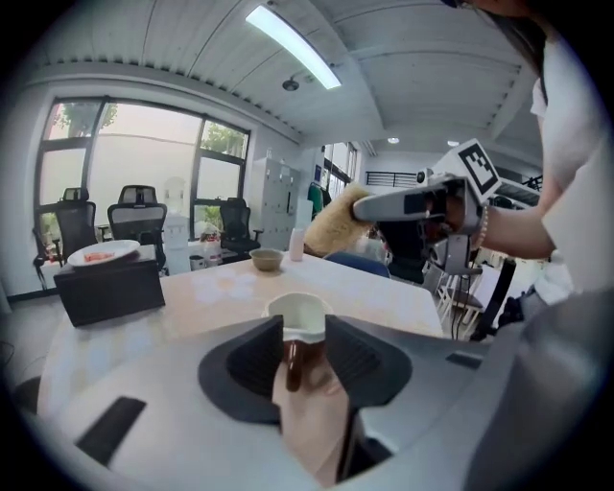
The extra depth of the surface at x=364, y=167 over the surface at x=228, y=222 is 2.70 m.
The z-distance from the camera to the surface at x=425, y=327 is 0.22 m.
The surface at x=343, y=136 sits 2.44 m from the camera.
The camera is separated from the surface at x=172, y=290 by 0.26 m.
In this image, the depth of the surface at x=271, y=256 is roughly 0.50 m.
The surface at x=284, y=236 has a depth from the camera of 2.80 m.
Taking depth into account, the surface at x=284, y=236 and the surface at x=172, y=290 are 2.56 m apart.
